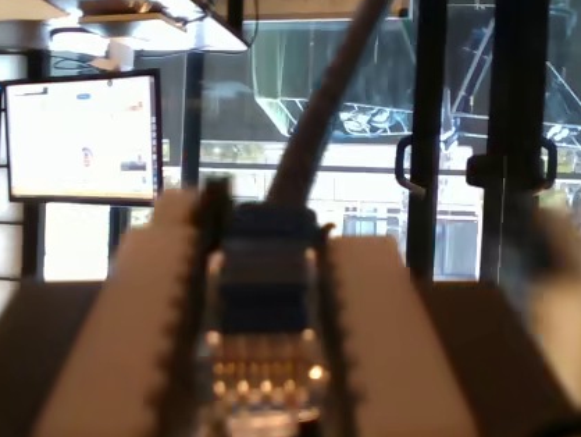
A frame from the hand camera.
**Question:** Could you tell me how far apart pixel [396, 430] and pixel [369, 203] really are (feet)? Just the number.
**Answer:** 10.5

**Question:** Estimate how far from the lens pixel [35, 113] is. In feet, please. Just the number.
**Answer:** 7.0

**Question:** closest to cam between pixel [303, 427] and pixel [174, 141]?
**Answer:** pixel [303, 427]

**Question:** How far would I have to move to get from pixel [35, 113] to pixel [337, 13] in a straight line (feet)? Just the number.
**Answer:** 2.7

**Question:** What distance is pixel [369, 203] from the camera at (feet)? Just the number.
**Answer:** 10.7

**Question:** farther from camera: pixel [337, 13] or pixel [396, 430]?
**Answer:** pixel [337, 13]

**Question:** Between pixel [303, 427] and pixel [174, 141], how far is it (feet)? Just the number.
**Answer:** 8.8

**Question:** What's the camera depth reading for pixel [539, 155] (feet)? Just the number.
**Answer:** 7.5

